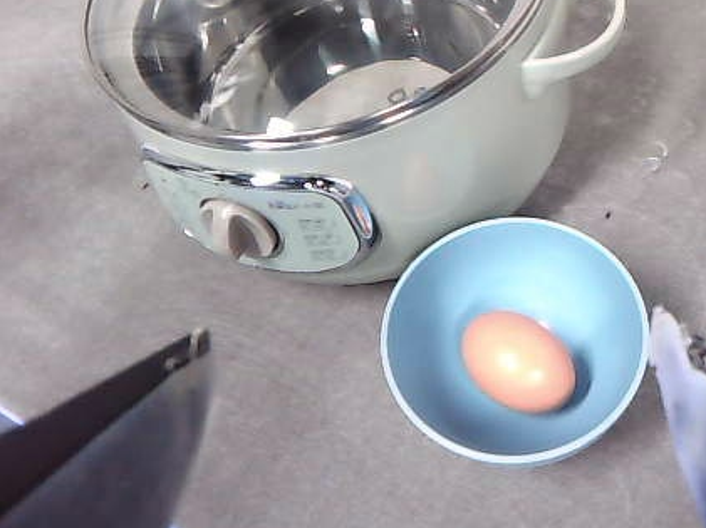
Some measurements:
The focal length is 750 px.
Moving the brown egg located at <519, 364> horizontally to reach the knob located at <238, 230>: right or left? Left
moving the gripper 3in forward: do the fingertips end up short of the brown egg located at <519, 364>? Return a boolean. True
In the camera image, is the knob located at <238, 230> up or down from the brown egg located at <519, 364>? Up
